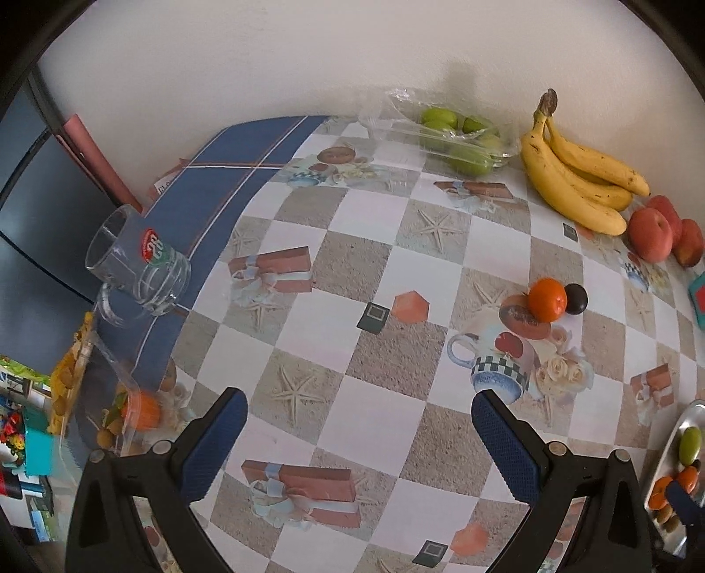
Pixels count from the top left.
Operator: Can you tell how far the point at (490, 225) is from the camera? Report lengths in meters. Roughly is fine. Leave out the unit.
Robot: 0.24
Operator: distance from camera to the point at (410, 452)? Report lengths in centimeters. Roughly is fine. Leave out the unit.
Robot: 18
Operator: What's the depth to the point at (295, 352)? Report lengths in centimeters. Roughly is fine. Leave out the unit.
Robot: 22
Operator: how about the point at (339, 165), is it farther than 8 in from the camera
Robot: yes
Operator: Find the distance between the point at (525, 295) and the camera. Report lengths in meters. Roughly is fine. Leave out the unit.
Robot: 0.21
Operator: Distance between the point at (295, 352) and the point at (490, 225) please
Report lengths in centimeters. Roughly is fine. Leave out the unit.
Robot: 22
